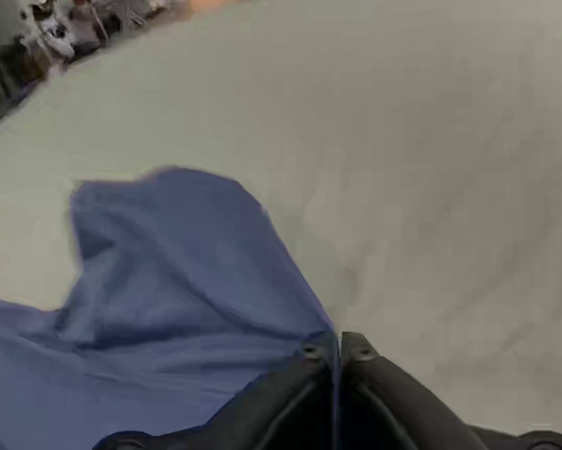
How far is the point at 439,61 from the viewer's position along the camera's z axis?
9.83 inches

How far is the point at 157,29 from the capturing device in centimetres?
72.5

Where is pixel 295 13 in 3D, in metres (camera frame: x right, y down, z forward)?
(0.012, -0.373, 0.440)

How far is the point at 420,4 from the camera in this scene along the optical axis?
14.30 inches

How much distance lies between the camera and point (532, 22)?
0.902 ft

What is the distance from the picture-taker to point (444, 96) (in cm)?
21.9

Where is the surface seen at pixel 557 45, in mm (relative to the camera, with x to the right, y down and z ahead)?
(368, -246, 227)

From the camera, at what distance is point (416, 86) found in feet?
0.77

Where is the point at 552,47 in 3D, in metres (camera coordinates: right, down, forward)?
(0.350, -0.236, 0.226)

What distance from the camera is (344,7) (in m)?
0.41

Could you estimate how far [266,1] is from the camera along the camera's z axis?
0.57 m

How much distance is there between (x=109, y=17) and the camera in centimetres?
384.8
